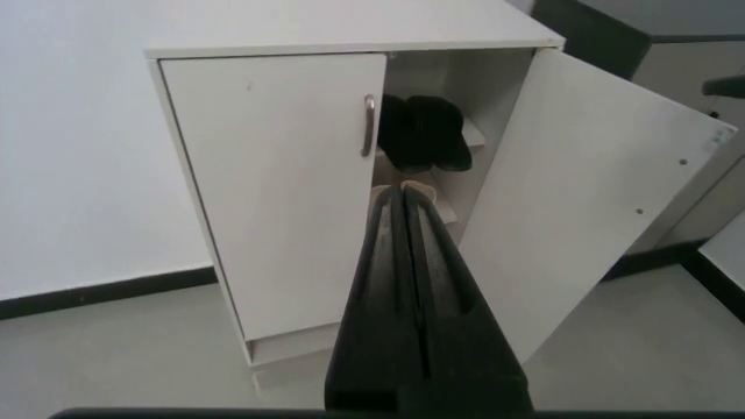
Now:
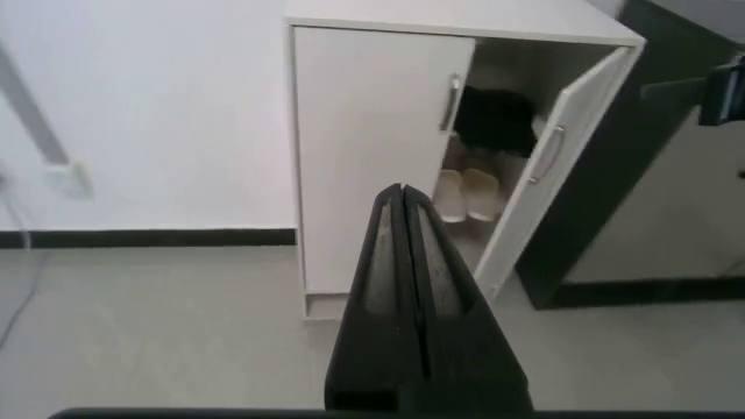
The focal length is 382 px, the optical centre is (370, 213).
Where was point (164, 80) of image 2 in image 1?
hidden
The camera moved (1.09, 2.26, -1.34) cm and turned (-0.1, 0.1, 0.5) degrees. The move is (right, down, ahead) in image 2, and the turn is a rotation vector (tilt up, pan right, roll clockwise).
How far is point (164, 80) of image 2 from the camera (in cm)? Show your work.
Same point in image 1: hidden, so can't triangulate
Depth by eye ~ 54.5 cm
